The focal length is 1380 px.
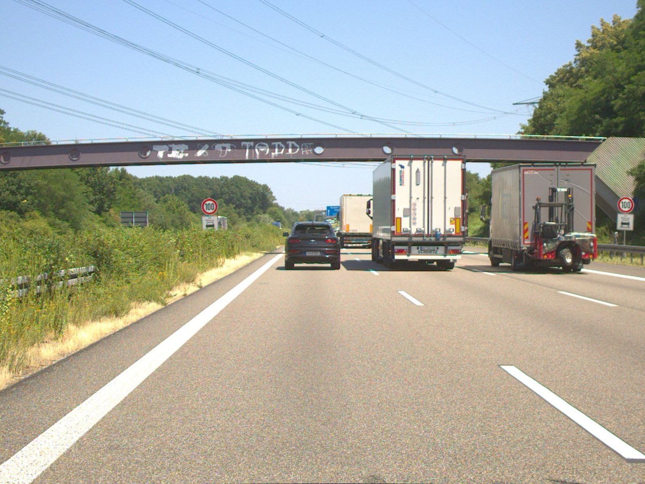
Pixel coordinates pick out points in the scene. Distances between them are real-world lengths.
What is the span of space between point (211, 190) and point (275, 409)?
51.5 metres

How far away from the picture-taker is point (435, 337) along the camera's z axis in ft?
61.5

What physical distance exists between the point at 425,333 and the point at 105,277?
877cm

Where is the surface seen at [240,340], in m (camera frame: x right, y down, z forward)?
(-1.09, 1.29, 18.32)

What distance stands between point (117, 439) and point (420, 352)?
23.5 ft

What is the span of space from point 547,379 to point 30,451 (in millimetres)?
6181

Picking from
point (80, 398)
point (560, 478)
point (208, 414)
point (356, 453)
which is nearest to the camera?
point (560, 478)

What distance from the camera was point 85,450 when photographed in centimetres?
928

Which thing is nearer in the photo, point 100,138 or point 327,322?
point 327,322

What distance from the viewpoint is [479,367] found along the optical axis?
14.7 m

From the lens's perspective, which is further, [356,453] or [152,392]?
[152,392]

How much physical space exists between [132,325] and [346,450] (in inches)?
466

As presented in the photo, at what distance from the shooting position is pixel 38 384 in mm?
13222

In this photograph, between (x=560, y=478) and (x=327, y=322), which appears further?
(x=327, y=322)

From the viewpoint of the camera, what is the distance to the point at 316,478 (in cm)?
830

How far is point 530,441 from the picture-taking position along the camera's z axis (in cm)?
980

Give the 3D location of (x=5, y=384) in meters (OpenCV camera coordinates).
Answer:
(-2.94, 1.32, 12.84)

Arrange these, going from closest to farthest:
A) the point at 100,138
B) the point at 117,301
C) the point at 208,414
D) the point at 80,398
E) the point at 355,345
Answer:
1. the point at 208,414
2. the point at 80,398
3. the point at 355,345
4. the point at 117,301
5. the point at 100,138

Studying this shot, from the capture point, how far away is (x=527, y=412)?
37.0 feet

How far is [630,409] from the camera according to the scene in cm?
1144

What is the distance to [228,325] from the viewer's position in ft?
68.8

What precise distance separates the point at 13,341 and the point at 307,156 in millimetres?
65849

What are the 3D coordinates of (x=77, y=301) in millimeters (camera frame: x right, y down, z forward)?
(-3701, 892, 20886)
